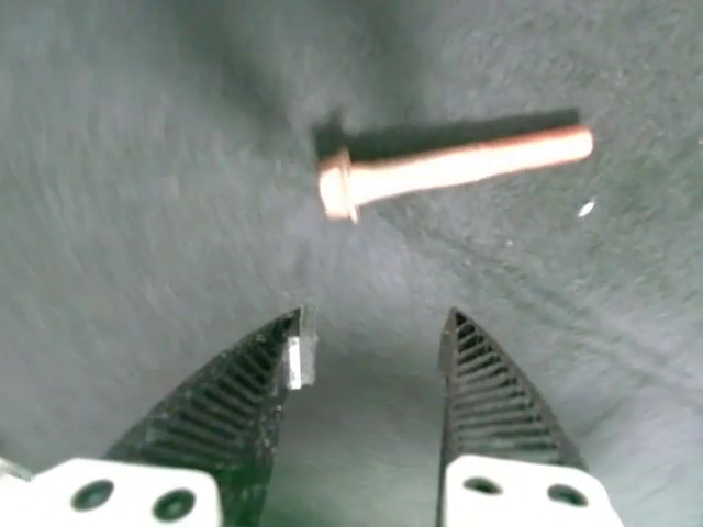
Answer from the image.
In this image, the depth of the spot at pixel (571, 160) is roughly 13.6 centimeters.
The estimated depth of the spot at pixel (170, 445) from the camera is 8.3 centimeters.
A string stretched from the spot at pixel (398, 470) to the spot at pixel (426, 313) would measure 7.8 centimeters.
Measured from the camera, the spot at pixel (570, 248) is 14.8 centimeters away.
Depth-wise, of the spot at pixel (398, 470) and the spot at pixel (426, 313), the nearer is the spot at pixel (426, 313).
